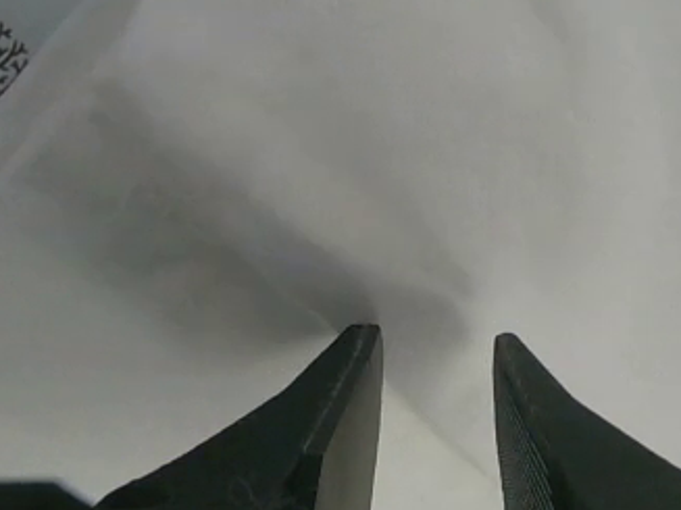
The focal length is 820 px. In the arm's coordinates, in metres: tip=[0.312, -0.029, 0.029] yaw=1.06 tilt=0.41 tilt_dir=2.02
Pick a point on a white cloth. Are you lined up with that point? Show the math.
White cloth: at (582, 46)
Where the gripper would land: (410, 298)
Offset right in the picture ≈ 0.031 m
Offset up in the picture ≈ 0.049 m
Picture right, in the arm's axes = (cos(yaw), sin(yaw)) = (cos(1.06), sin(1.06)) = (0.489, 0.872)
Picture up, in the arm's axes = (-sin(yaw), cos(yaw)) = (-0.872, 0.489)
Move = offset right · picture right + offset up · picture up = 0.031 · (0.489, 0.872) + 0.049 · (-0.872, 0.489) = (-0.028, 0.051) m
Target = tip + move = (0.312, -0.029) + (-0.028, 0.051) = (0.284, 0.022) m
Length of the move = √((-0.028)² + 0.051²) = 0.058 m
Lined up (within 0.02 m)? 0.058 ≥ 0.02, so no
